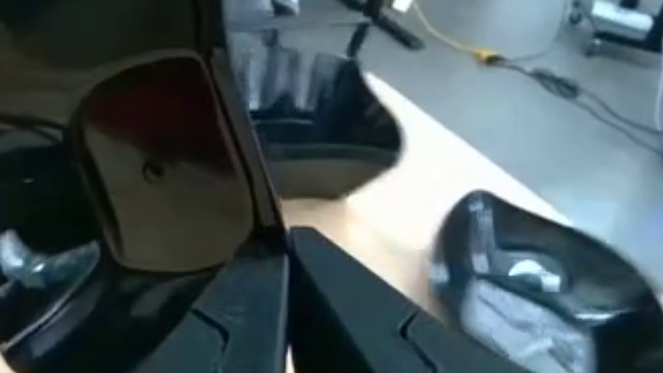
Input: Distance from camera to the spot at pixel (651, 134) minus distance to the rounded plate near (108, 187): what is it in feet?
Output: About 9.7 feet
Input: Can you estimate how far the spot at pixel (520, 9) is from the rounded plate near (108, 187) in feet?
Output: About 14.2 feet
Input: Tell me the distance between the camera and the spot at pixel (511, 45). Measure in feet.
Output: About 11.8 feet
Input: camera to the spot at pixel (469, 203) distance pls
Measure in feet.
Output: About 0.9 feet
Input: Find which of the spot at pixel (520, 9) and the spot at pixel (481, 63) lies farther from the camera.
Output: The spot at pixel (520, 9)
